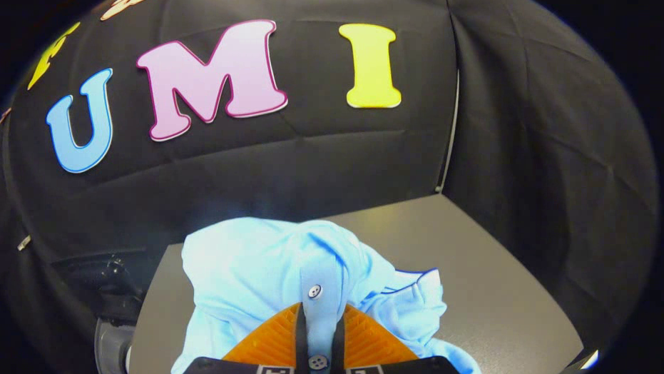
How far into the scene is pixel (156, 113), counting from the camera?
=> ~42cm
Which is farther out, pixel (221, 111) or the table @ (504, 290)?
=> Pixel (221, 111)
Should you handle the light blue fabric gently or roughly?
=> Gently
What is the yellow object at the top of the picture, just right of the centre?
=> It is a yellow letter I.
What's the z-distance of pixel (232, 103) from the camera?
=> ~48cm
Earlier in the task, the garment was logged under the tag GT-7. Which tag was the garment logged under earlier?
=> Tag GT-7
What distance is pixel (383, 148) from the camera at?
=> ~67cm
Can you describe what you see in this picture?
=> My orange-fingered gripper is holding part of a crumpled light blue buttoned garment over a grey table, with colourful letters on a black cloth backdrop behind it.
